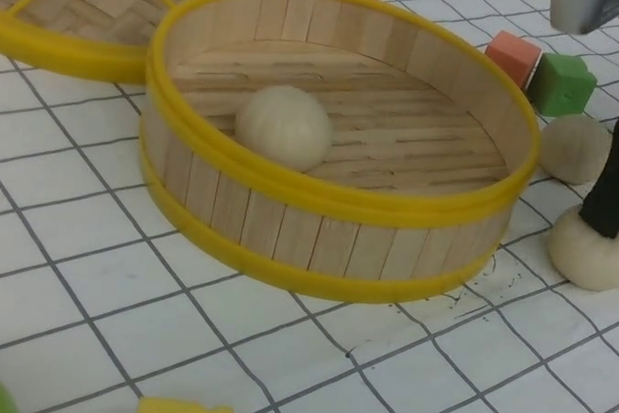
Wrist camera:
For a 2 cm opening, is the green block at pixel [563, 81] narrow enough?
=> Nope.
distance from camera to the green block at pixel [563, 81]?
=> 61.8 cm.
